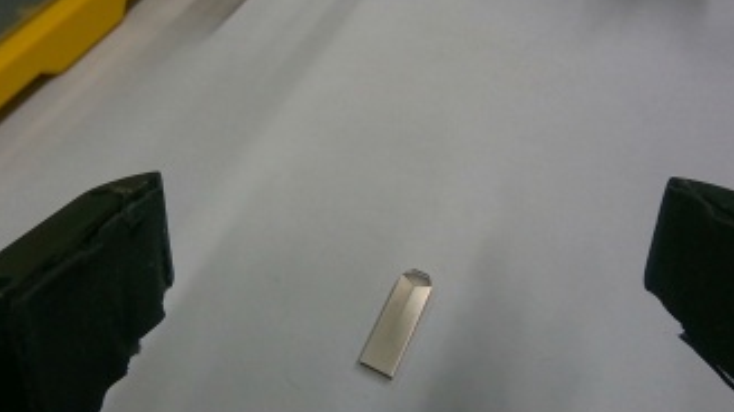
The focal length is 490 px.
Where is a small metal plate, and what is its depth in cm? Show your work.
Location: (397, 323)
Edges: (374, 371), (420, 271)
Size in pixels = sqrt((420 - 374)^2 + (371 - 271)^2) = 110 px
Actual size: about 3.9 cm
Distance = focal length * actual size / size in pixels = 490 * 3.9 / 110 = 17.4 cm
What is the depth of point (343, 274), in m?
0.18
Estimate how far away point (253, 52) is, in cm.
25.5
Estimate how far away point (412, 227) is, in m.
0.19
